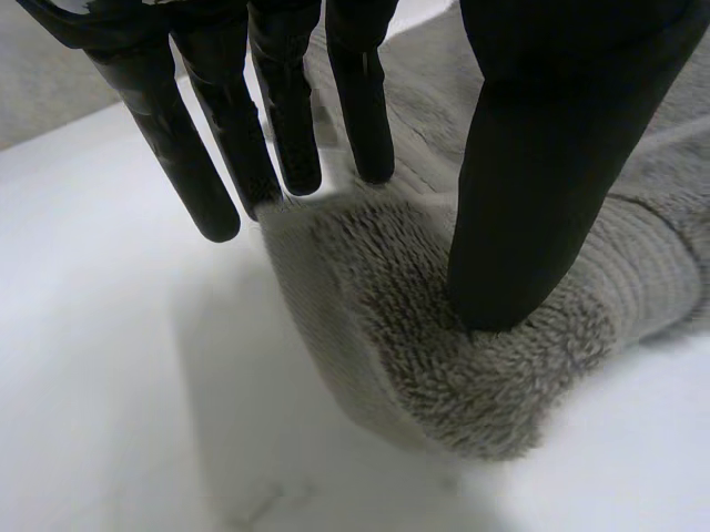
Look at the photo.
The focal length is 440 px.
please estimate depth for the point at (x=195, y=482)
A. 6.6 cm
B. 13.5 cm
B.
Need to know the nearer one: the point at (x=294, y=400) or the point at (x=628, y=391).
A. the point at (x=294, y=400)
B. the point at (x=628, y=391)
B.
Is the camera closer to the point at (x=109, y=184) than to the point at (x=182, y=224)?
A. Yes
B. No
B.
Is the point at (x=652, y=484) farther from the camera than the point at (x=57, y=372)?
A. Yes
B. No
B.
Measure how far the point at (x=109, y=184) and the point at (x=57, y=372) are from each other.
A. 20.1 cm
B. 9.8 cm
A.
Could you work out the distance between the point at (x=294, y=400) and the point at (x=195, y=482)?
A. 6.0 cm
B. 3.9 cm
B.
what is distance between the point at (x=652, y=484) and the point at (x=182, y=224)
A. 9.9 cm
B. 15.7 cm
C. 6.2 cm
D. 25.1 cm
D.
